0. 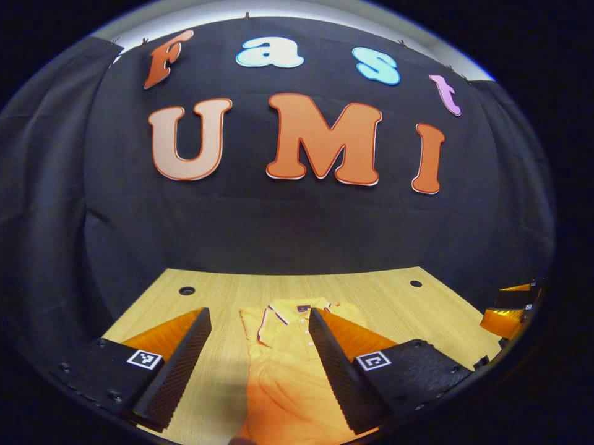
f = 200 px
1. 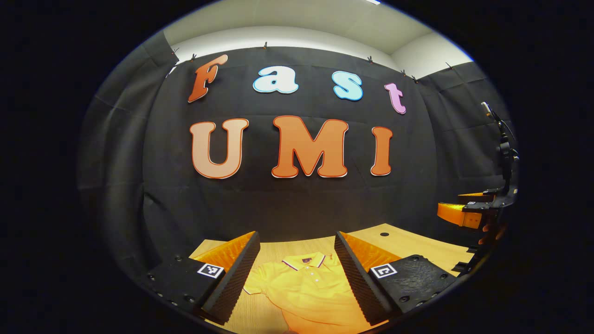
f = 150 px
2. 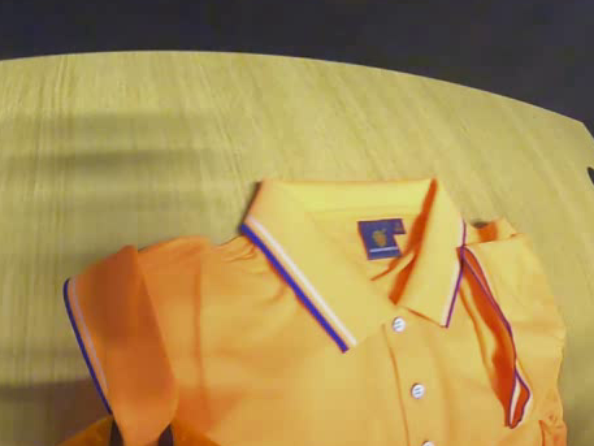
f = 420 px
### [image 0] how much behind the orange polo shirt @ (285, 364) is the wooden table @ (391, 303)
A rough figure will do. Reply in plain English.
Along the optical axis, the wooden table @ (391, 303) is offset behind the orange polo shirt @ (285, 364) by 24 cm.

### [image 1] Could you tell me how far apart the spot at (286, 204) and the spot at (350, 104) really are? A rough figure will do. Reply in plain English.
Taking depth into account, the spot at (286, 204) and the spot at (350, 104) are 75 cm apart.

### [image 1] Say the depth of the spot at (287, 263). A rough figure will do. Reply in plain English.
In camera coordinates, the spot at (287, 263) has a depth of 48 cm.

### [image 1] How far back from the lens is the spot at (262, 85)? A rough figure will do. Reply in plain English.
The camera is separated from the spot at (262, 85) by 70 cm.

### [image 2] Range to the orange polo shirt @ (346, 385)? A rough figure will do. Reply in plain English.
Measured from the camera, the orange polo shirt @ (346, 385) is 23 cm away.

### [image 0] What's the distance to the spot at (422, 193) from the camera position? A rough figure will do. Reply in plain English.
The z-distance from the camera to the spot at (422, 193) is 67 cm.

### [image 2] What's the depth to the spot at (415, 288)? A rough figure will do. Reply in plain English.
The spot at (415, 288) appears at a camera distance of 28 cm.

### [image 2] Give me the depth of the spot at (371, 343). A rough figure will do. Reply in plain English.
Seen from the camera, the spot at (371, 343) lies at a depth of 25 cm.

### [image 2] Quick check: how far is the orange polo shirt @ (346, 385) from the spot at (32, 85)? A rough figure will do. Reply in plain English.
The Euclidean distance from the orange polo shirt @ (346, 385) to the spot at (32, 85) measures 35 cm.

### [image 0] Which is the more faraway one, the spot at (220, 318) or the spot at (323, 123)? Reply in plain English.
Out of the spot at (220, 318) and the spot at (323, 123), the one further from the camera is the spot at (323, 123).

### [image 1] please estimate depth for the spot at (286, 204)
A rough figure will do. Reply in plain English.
Looking through the camera, the spot at (286, 204) is about 73 cm away.

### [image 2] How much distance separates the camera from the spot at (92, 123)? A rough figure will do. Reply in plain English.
The camera's distance to the spot at (92, 123) comes out to 28 cm.

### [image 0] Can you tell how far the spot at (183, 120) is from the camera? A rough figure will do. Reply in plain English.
The spot at (183, 120) has a depth from the camera of 53 cm.

